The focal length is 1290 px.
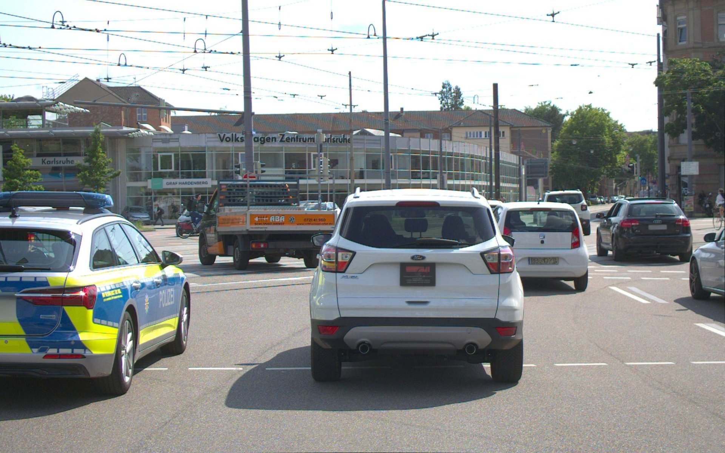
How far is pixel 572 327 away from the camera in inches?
642

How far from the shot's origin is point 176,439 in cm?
848

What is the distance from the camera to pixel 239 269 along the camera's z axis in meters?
27.8

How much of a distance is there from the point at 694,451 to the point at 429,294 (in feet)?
8.82

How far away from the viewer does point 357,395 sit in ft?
34.6

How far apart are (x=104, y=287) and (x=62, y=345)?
52 cm

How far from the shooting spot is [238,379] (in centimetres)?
1151

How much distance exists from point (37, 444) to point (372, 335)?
273 cm

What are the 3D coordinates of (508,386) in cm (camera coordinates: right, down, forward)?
(124, 136, 1076)

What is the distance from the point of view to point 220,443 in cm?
841

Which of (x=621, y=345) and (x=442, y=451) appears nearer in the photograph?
(x=442, y=451)

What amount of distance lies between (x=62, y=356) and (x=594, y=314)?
10300mm

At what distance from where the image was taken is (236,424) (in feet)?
29.8

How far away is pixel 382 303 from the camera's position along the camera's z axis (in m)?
10.1

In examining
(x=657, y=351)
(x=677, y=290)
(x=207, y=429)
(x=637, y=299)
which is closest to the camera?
(x=207, y=429)

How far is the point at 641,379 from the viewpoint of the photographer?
11554 millimetres

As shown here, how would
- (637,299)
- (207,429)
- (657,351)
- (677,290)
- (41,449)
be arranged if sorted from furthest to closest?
(677,290)
(637,299)
(657,351)
(207,429)
(41,449)

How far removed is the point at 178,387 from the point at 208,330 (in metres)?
4.77

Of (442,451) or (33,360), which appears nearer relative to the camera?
(442,451)

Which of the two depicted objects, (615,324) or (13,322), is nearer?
(13,322)

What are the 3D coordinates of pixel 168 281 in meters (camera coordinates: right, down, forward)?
(-1.76, 0.54, 11.88)

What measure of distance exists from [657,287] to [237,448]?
15.8 metres

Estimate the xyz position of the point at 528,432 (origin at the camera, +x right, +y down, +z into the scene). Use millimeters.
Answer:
(1139, 1415, 8754)
